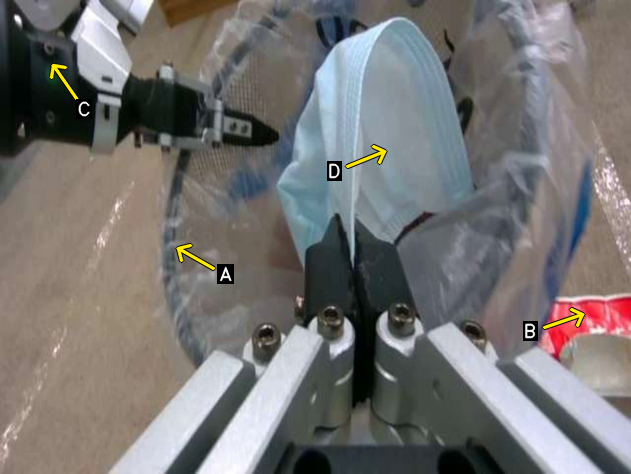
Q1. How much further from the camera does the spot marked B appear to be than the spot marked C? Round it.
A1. Looks like 0.28 m.

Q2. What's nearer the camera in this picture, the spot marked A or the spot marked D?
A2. The spot marked D, by the look of it.

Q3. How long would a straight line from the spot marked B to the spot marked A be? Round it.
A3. My estimate is 0.54 m.

